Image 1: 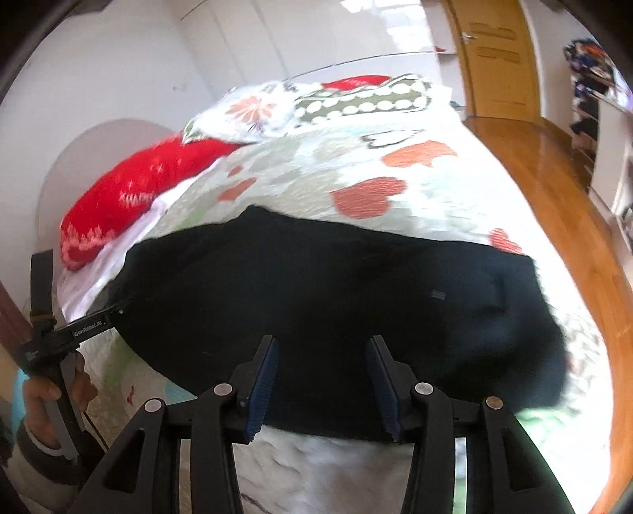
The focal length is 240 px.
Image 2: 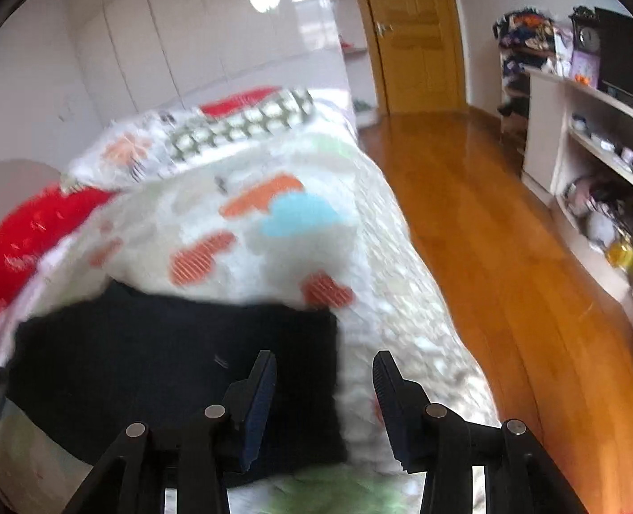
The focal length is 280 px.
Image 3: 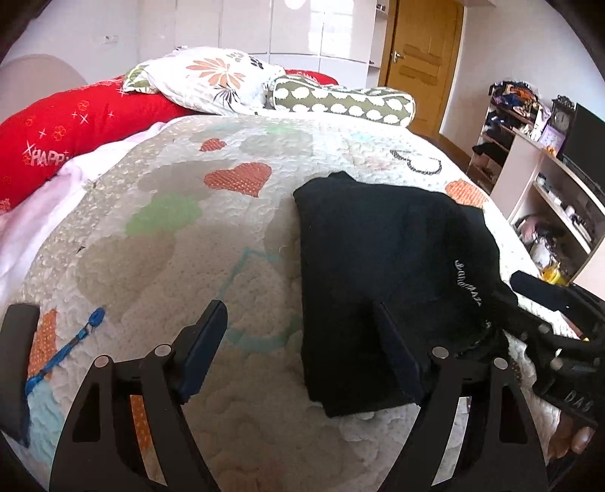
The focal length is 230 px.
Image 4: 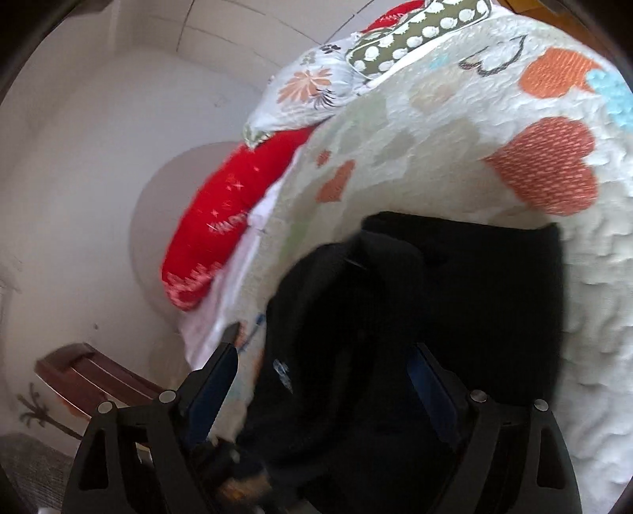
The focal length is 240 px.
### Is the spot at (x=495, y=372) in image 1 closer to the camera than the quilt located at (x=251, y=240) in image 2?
yes

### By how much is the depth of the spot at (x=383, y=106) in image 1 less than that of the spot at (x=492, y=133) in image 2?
1.304 m

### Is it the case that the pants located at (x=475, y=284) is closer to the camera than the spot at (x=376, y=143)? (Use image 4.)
yes

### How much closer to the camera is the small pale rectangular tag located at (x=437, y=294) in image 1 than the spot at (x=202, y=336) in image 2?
0.062 m

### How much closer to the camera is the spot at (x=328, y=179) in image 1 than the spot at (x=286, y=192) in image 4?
0.220 m

